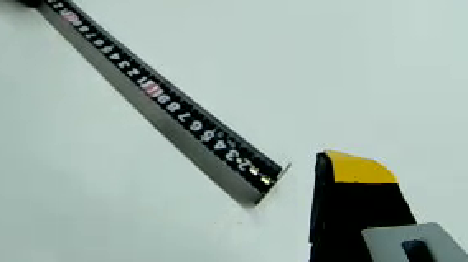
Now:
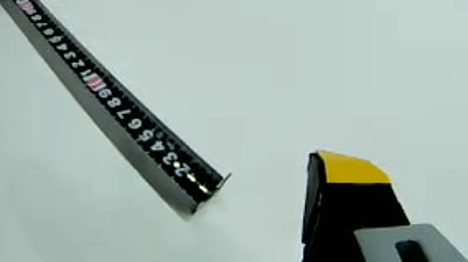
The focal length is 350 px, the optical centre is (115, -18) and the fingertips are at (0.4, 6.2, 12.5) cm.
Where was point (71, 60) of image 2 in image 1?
[126, 68]
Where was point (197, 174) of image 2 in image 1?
[258, 167]
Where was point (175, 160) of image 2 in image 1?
[237, 156]
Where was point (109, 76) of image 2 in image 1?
[165, 82]
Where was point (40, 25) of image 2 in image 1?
[89, 36]
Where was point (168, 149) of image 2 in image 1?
[230, 146]
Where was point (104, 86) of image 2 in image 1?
[162, 92]
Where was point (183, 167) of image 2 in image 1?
[245, 162]
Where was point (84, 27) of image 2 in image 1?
[127, 34]
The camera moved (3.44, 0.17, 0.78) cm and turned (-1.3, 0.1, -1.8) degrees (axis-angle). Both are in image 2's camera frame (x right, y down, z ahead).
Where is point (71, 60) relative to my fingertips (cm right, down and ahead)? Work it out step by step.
In image 1: (126, 68)
Lens distortion: small
Without the rotation = (126, 68) rotated by (1.3, -0.1, 1.8) degrees = (123, 60)
Disparity in x = 123 - 71 = 52 px
Pixels from centre = 123 - 115 = 8 px
Depth = (focal length * move right - pixels from centre * move ahead) / disparity = (350 * 3.44 - 8 * 0.78) / 52 = (1204 - 6.24) / 52 = 1197.76 / 52 = 23.0 cm
Right of the camera = (x - centre x) * depth / focal length = (71 - 115) * 23.0 / 350 = -2.9 cm
Down from the camera = (y - centre y) * depth / focal length = (60 - (-18)) * 23.0 / 350 = 5.1 cm
Offset = (right, down, depth) - fingertips = (-2.9, 5.1, 23.0) - (0.4, 6.2, 12.5) = (-3.3, -1.1, 10.5) cm
Would the fingertips close on that exact spot? no
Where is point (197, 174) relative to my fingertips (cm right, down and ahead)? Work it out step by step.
In image 1: (258, 167)
Lens distortion: too large to triangulate
Depth by eye ~ 16.4 cm
Right of the camera ~ 4.4 cm
Down from the camera ~ 10.3 cm
Offset = (right, down, depth) - fingertips = (4.4, 10.3, 16.4) - (0.4, 6.2, 12.5) = (4.0, 4.1, 3.9) cm
Would the fingertips close on that exact spot? no
